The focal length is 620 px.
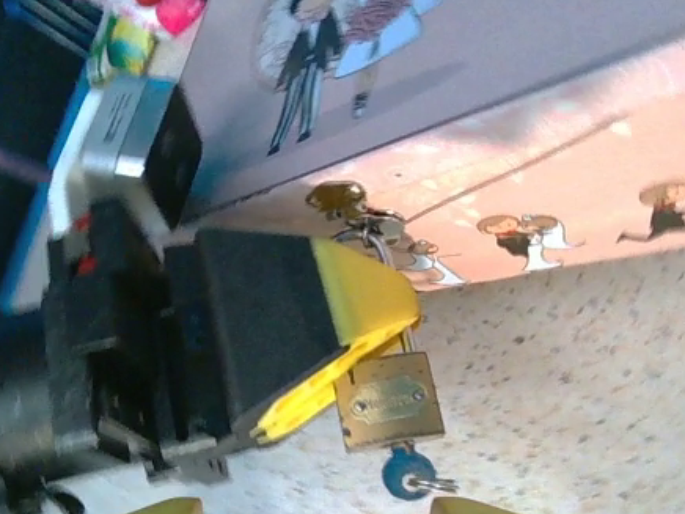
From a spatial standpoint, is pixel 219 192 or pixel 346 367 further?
pixel 219 192

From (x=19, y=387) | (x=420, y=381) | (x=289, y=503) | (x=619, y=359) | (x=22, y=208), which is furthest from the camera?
(x=22, y=208)

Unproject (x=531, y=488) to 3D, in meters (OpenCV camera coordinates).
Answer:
(0.067, 0.082, 0.216)

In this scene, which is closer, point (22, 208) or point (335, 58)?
point (335, 58)

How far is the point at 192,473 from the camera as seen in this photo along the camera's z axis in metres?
0.180

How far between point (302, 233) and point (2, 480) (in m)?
0.124

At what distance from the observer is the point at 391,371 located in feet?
0.599

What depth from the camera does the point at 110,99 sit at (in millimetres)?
198

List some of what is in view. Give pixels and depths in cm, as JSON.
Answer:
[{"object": "brass padlock", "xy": [391, 398], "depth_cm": 17.9}, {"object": "pink tin", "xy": [541, 91], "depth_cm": 15.5}, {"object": "key", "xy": [407, 472], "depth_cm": 17.3}]

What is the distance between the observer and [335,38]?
0.752 feet

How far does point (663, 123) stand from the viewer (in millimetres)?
154

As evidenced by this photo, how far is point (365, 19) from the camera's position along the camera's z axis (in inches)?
8.70

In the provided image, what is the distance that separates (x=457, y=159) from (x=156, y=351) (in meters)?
0.101

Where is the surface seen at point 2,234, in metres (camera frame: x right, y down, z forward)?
(-0.390, -0.026, 0.684)

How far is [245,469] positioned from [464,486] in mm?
126

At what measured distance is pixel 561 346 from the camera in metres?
0.230

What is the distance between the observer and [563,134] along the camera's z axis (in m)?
0.163

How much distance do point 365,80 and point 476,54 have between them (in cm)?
4.1
